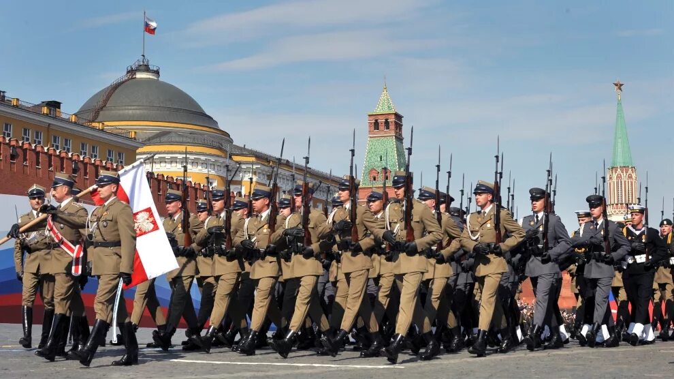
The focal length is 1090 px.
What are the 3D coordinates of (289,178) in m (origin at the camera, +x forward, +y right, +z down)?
(51.91, -2.24, -0.50)

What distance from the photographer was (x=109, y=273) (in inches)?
397

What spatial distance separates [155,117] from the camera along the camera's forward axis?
237ft

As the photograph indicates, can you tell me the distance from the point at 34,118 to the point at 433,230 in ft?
150

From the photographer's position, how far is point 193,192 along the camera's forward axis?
43.4 metres

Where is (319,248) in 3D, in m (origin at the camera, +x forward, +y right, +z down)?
(11.41, -0.18, 0.61)

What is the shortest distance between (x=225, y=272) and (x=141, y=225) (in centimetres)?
112

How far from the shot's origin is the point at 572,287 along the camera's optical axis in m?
15.8

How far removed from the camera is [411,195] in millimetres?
11188

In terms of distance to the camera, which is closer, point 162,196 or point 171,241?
point 171,241

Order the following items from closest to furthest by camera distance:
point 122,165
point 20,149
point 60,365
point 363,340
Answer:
1. point 60,365
2. point 363,340
3. point 20,149
4. point 122,165

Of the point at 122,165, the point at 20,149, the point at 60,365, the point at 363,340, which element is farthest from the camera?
the point at 122,165

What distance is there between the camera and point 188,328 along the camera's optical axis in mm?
12555

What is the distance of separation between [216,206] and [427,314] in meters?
3.08

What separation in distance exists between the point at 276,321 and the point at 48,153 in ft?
92.2

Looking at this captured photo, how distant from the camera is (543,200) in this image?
12406 millimetres

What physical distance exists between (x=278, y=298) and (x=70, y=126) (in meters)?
45.8

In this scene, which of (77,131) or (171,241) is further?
(77,131)

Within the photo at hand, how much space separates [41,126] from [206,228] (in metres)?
44.3

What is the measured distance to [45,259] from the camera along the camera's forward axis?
438 inches

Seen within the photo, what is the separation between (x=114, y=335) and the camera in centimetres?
1103

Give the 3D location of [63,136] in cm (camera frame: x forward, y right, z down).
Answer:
(5678, -1418, -274)

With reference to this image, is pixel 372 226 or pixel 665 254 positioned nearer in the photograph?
pixel 372 226
